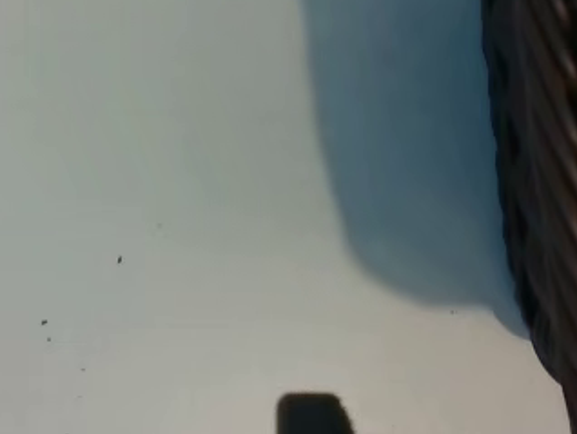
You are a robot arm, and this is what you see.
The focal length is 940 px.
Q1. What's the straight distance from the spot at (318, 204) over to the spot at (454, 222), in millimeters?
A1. about 44 millimeters

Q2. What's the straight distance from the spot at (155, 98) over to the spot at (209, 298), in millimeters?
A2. about 62 millimeters

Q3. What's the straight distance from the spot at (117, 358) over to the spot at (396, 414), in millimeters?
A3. about 89 millimeters

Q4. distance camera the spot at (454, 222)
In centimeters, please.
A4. about 30.0 centimeters

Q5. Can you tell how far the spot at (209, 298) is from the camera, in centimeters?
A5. about 28.3 centimeters

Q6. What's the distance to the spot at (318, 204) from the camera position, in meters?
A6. about 0.288 meters

